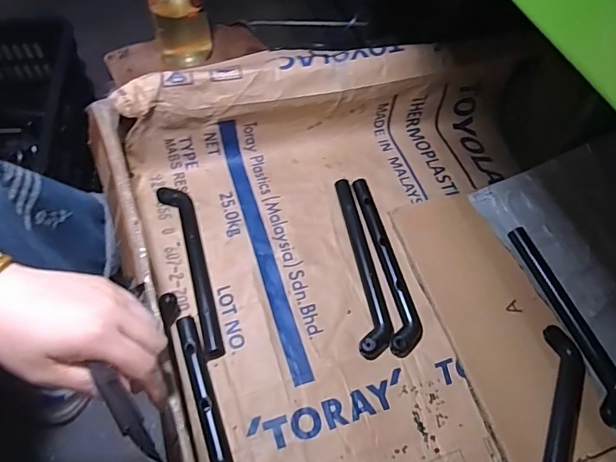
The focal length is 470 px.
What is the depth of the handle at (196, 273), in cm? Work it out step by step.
Opposite edges: (171, 188), (223, 355)
Actual span ≈ 22.4 cm
Span in the image = √((223 - 171)² + (355 - 188)²) = 175 px
Distance from the camera = focal length · actual span / span in the image = 470 · 22.4 / 175 = 60.2 cm
